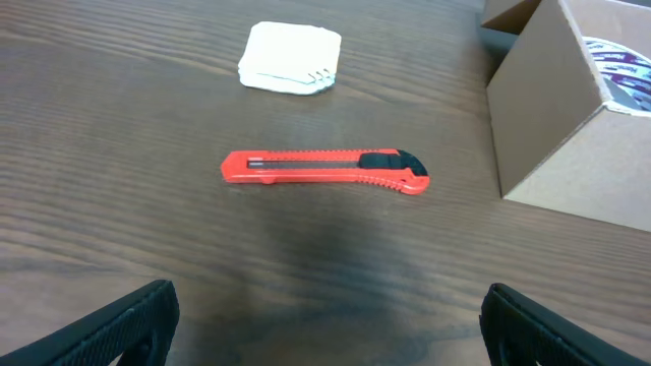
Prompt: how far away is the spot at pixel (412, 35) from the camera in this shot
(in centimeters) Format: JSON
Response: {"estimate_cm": 36.4}

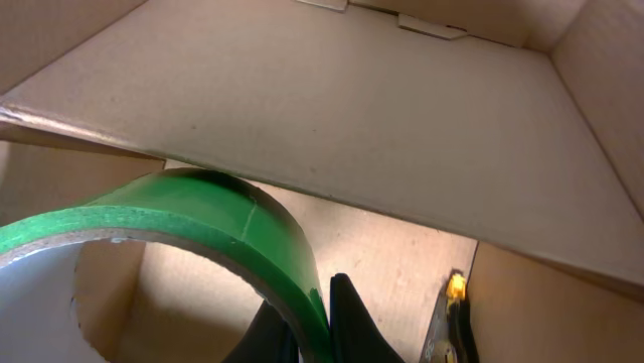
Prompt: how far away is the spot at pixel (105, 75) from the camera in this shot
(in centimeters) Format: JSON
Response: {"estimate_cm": 10.0}

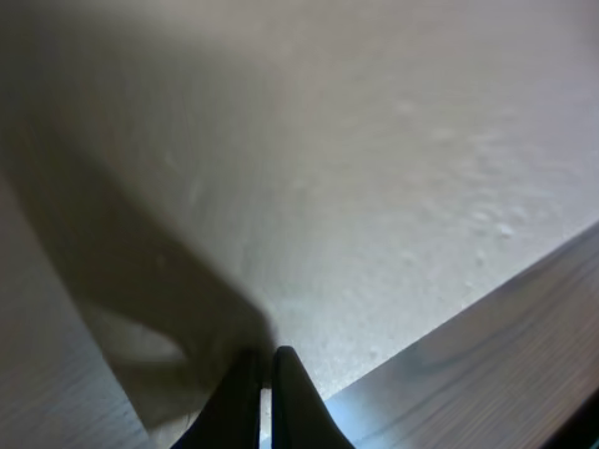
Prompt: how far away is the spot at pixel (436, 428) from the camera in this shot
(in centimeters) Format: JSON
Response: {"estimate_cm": 29.0}

